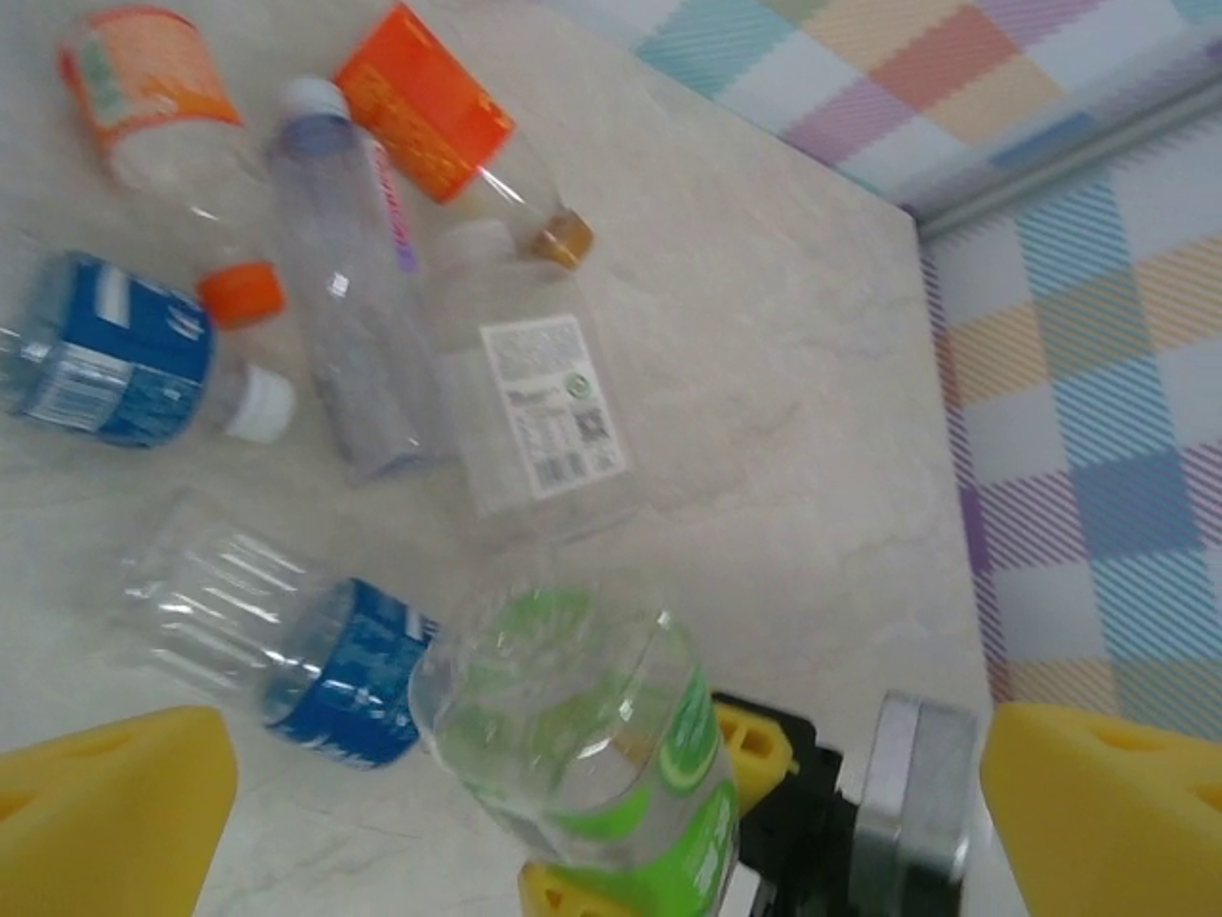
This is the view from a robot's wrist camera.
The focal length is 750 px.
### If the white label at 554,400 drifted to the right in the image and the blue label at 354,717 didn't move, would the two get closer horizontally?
no

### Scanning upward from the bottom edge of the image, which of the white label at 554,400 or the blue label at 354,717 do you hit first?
the blue label

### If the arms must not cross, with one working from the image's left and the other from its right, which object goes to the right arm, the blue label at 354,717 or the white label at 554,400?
the white label

